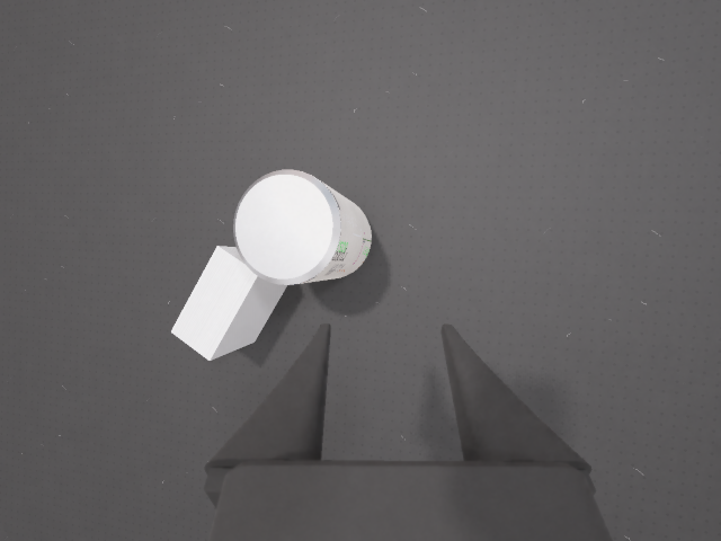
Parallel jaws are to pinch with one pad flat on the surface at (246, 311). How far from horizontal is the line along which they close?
0 degrees
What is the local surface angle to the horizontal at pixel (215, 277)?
0 degrees
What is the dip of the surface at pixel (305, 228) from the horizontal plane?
0 degrees
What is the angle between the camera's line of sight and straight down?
13 degrees
